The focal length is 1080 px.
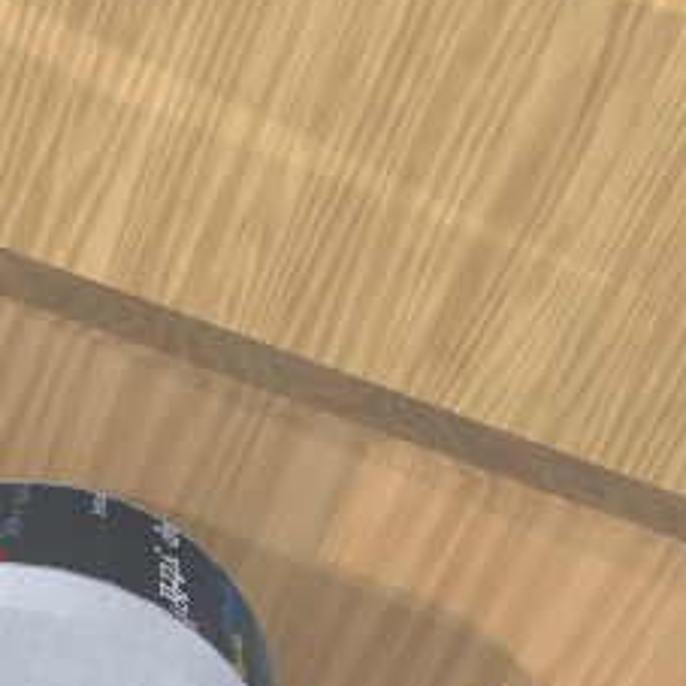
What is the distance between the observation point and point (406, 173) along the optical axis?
988mm

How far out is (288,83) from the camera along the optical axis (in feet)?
3.106

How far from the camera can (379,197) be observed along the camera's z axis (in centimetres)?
99.1

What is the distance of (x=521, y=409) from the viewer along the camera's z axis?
107.8cm

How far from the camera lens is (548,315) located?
105.0 centimetres
